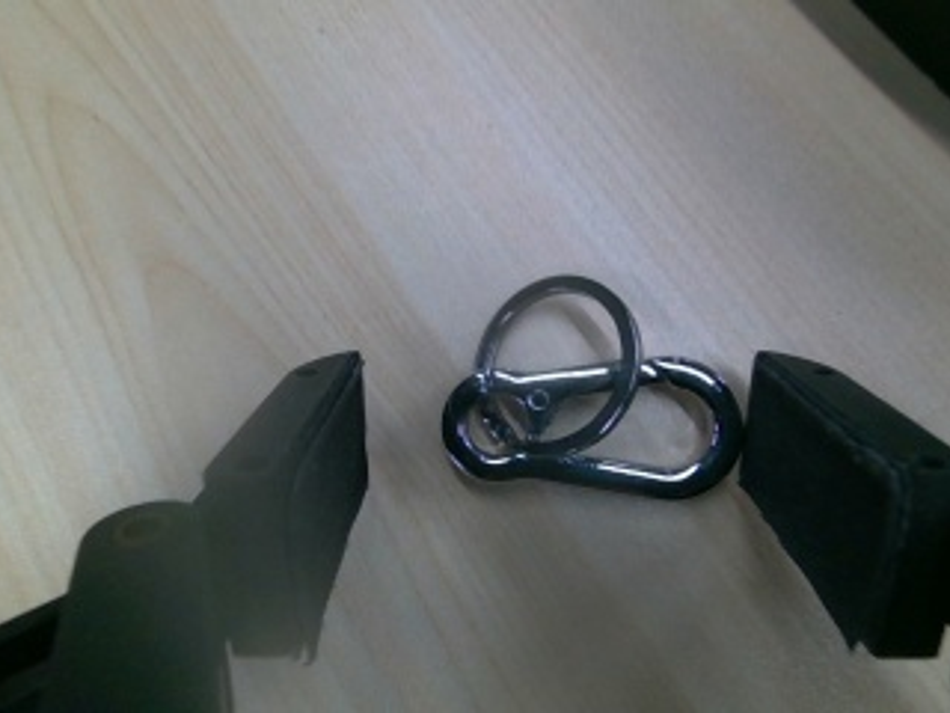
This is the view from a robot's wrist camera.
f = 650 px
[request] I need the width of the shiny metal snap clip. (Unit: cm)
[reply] 4.4 cm
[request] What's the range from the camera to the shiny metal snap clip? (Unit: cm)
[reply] 10.7 cm
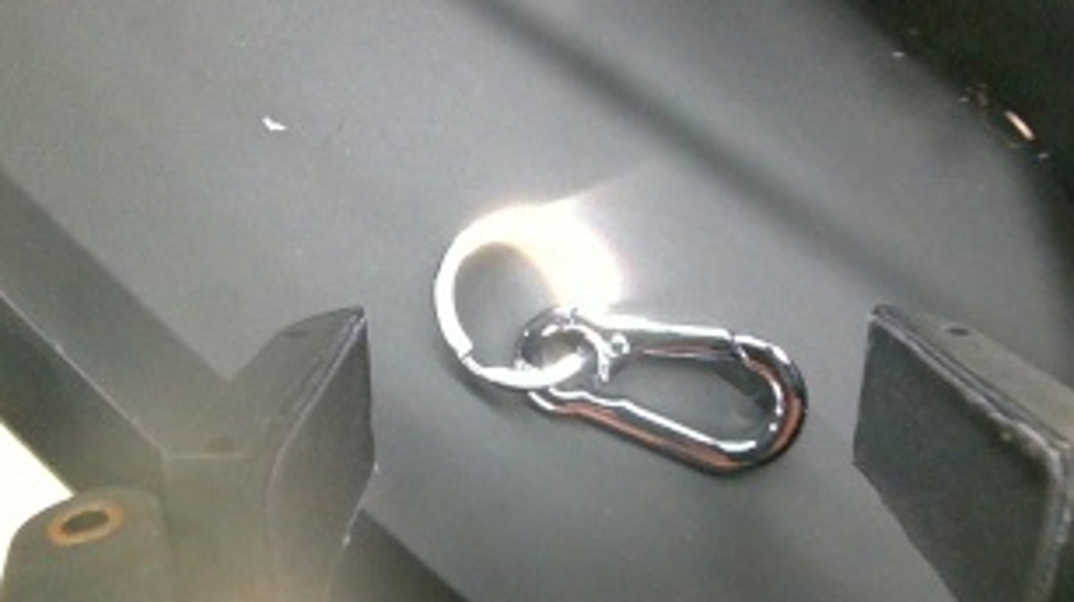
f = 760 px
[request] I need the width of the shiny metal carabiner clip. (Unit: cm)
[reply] 2.2 cm
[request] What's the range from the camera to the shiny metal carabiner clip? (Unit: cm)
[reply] 13.6 cm
